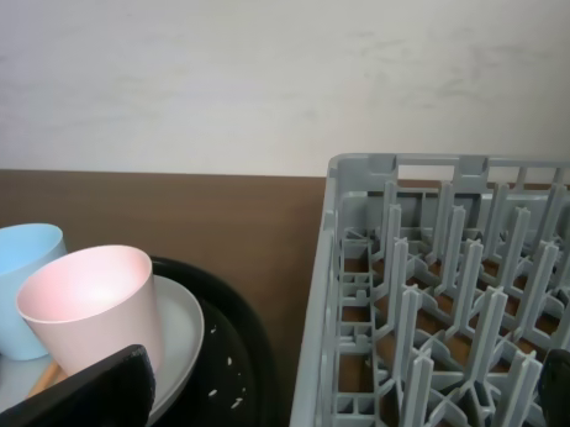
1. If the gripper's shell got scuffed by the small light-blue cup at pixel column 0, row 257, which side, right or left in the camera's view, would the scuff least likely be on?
Right
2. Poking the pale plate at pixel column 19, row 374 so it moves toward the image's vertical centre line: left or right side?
Left
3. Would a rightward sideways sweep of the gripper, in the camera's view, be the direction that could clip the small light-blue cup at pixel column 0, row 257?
No
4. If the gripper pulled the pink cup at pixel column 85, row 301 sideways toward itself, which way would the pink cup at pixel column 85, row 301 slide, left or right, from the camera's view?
Right
